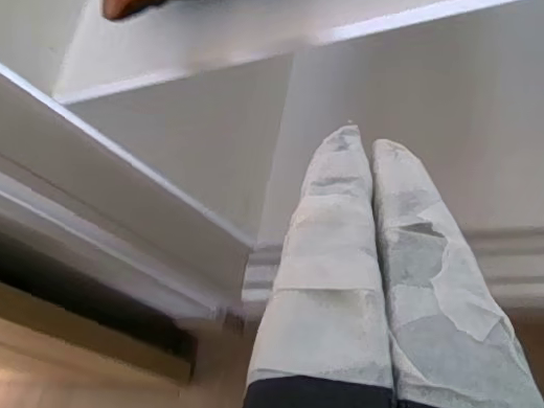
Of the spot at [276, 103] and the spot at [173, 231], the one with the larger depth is the spot at [276, 103].
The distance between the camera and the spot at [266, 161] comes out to 119.3 cm.
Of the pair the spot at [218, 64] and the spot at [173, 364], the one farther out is the spot at [173, 364].
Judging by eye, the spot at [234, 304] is 114.1 cm from the camera.
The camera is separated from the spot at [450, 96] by 106.4 cm.
